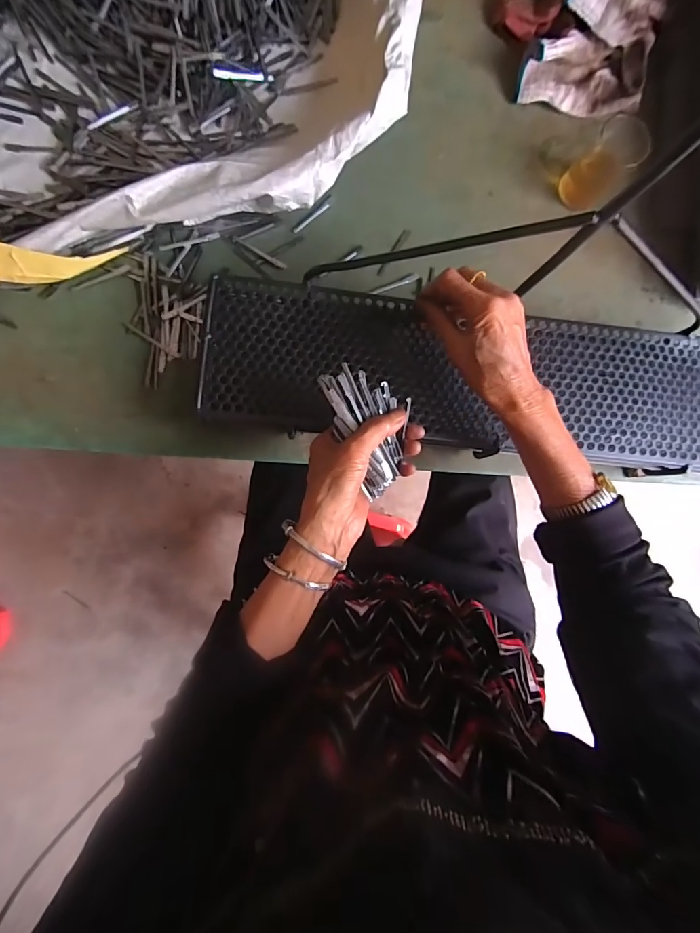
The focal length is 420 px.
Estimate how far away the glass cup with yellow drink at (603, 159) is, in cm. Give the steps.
Edge pixels: (642, 121), (567, 208)
Physical span ≈ 13.3 cm
Span in the image = √((642 − 567)² + (208 − 121)²) = 115 px
Distance from the camera = focal length × physical span / span in the image = 420 × 13.3 / 115 = 48.6 cm
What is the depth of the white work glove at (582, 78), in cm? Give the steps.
Edge pixels: (518, 74), (645, 73)
Physical span ≈ 15.6 cm
Span in the image = √((645 − 518)² + (74 − 73)²) = 127 px
Distance from the camera = focal length × physical span / span in the image = 420 × 15.6 / 127 = 51.6 cm
